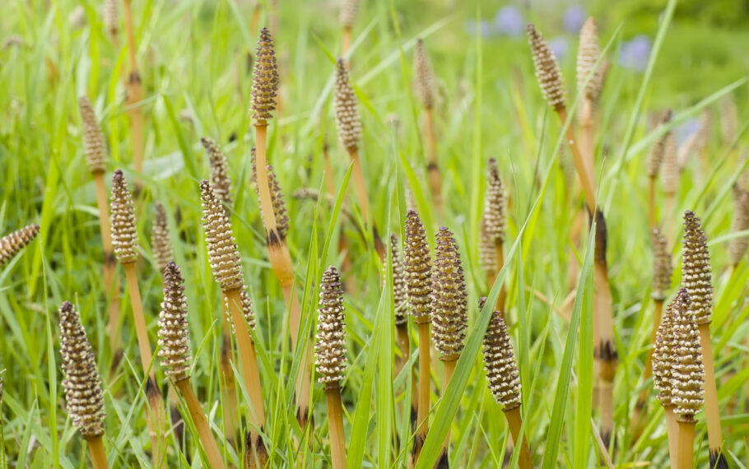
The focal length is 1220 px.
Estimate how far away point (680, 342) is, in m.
0.318
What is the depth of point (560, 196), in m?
0.587
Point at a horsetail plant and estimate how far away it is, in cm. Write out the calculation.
Pixel: (599, 267)
Opposite edges: (530, 24), (609, 442)
Apparent size = sqrt((609 - 530)^2 + (442 - 24)^2) = 425 px
Real size: about 14.8 cm
Distance = focal length * real size / apparent size = 1220 * 14.8 / 425 = 42.5 cm
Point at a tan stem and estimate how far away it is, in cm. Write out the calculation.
Pixel: (108, 260)
Opposite edges: (100, 171), (116, 354)
Apparent size = sqrt((116 - 100)^2 + (354 - 171)^2) = 184 px
Real size: about 6.9 cm
Distance = focal length * real size / apparent size = 1220 * 6.9 / 184 = 45.8 cm
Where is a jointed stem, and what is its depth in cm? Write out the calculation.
Pixel: (201, 424)
Opposite edges: (182, 380), (220, 468)
Apparent size = sqrt((220 - 182)^2 + (468 - 380)^2) = 96 px
Real size: about 2.7 cm
Distance = focal length * real size / apparent size = 1220 * 2.7 / 96 = 34.3 cm
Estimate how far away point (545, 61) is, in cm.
41.2
